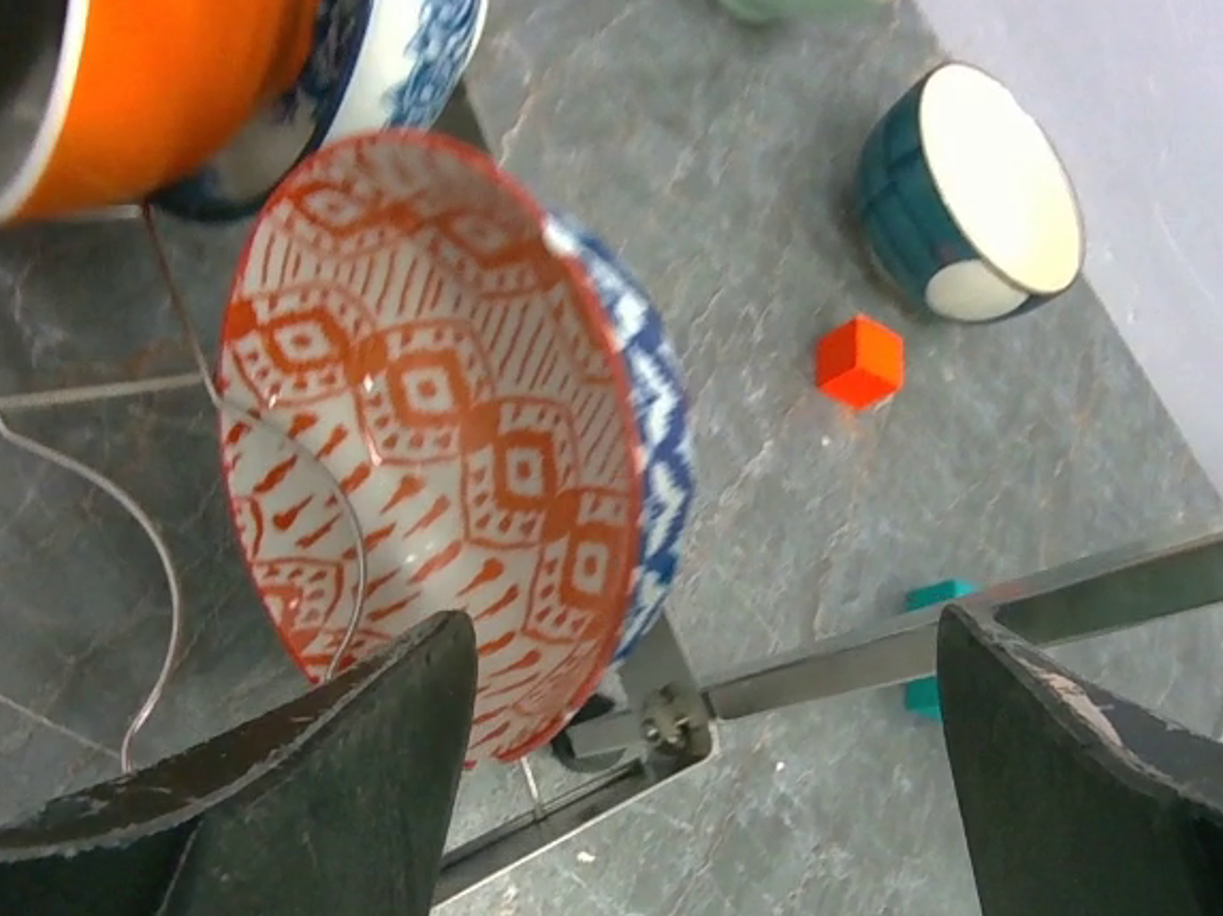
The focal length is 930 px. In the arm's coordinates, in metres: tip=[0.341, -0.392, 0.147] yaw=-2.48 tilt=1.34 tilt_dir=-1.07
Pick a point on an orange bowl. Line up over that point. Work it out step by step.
Orange bowl: pixel (137, 90)
Where the gripper would land: (427, 746)
Gap right in the picture ≈ -0.095 m
Gap up in the picture ≈ 0.078 m
Picture right, in the arm's axes = (cos(yaw), sin(yaw)) = (cos(-2.48), sin(-2.48)) = (-0.789, -0.614)
Picture up, in the arm's axes = (-sin(yaw), cos(yaw)) = (0.614, -0.789)
Move = gap right * picture right + gap up * picture up = -0.095 * (-0.789, -0.614) + 0.078 * (0.614, -0.789) = (0.123, -0.003) m
Goal = tip + move = (0.341, -0.392) + (0.123, -0.003) = (0.464, -0.395) m
Distance to move = sqrt(0.123^2 + (-0.003)^2) = 0.123 m
Already lined up (within 0.02 m)? 0.123 >= 0.02, so no
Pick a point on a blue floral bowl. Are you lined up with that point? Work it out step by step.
Blue floral bowl: pixel (641, 340)
Where the gripper would land: (427, 746)
Gap right in the picture ≈ -0.020 m, after correcting for the viewing angle (in raw pixels, the point is right of the landing spot)
Gap up in the picture ≈ 0.041 m
Picture right, in the arm's axes = (cos(yaw), sin(yaw)) = (cos(-2.48), sin(-2.48)) = (-0.789, -0.614)
Picture up, in the arm's axes = (-sin(yaw), cos(yaw)) = (0.614, -0.789)
Move = gap right * picture right + gap up * picture up = -0.020 * (-0.789, -0.614) + 0.041 * (0.614, -0.789) = (0.041, -0.020) m
Goal = tip + move = (0.341, -0.392) + (0.041, -0.020) = (0.382, -0.412) m
Distance to move = sqrt(0.041^2 + (-0.020)^2) = 0.046 m
Lined up (within 0.02 m)? 0.046 >= 0.02, so no
